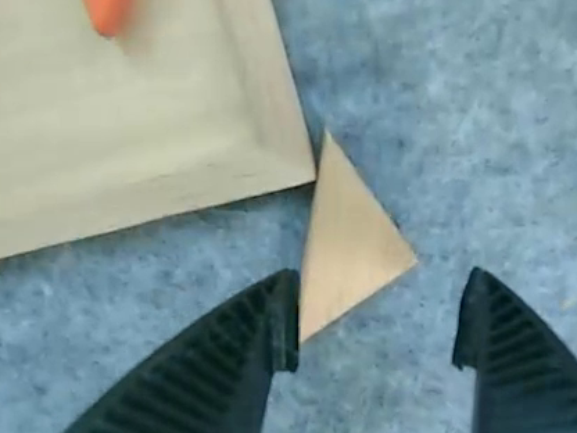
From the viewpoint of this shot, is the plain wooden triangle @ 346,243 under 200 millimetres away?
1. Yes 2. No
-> 1.
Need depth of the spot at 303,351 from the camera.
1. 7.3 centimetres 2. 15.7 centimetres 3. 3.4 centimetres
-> 2.
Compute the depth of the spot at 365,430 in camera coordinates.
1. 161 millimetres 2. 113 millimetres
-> 1.
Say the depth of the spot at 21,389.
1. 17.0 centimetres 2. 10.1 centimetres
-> 1.
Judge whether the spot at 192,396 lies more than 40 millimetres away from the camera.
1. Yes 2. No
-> 1.
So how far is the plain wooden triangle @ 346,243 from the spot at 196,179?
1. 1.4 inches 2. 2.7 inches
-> 1.
